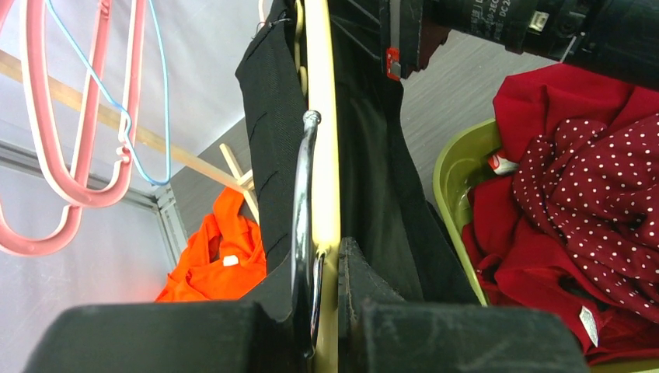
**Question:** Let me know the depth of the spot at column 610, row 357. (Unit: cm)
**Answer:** 30.5 centimetres or so.

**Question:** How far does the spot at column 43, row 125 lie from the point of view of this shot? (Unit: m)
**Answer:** That's 0.263 metres.

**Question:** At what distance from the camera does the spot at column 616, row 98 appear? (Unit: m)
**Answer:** It's roughly 0.348 metres from the lens.

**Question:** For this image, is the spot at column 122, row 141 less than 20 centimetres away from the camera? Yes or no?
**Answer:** no

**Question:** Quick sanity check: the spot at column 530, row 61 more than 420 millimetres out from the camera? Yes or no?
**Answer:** yes

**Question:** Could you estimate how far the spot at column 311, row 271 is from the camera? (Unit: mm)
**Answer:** The depth is 98 millimetres.

